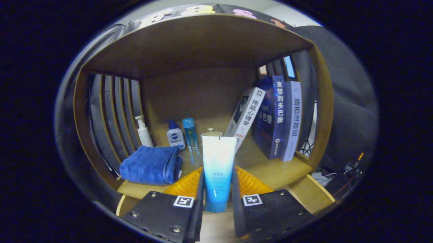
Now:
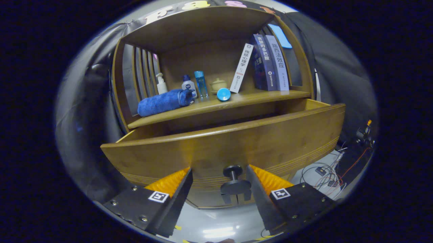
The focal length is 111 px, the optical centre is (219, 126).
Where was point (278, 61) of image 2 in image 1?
[293, 127]
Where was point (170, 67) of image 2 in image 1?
[153, 101]
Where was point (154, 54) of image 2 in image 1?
[133, 82]
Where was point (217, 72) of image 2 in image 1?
[210, 115]
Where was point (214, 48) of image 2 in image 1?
[210, 80]
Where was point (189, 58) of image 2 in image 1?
[178, 92]
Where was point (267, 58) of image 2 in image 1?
[281, 119]
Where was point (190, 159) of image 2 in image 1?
out of view
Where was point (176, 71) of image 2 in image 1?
[160, 108]
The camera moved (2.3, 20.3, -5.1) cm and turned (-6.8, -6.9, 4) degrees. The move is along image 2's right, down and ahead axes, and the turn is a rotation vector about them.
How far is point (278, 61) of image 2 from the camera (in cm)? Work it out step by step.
Match in image 1: (293, 127)
Lens distortion: too large to triangulate
Estimated depth: about 25.7 cm
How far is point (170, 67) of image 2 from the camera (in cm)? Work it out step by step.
Match in image 1: (153, 101)
Lens distortion: too large to triangulate
Estimated depth: about 46.7 cm
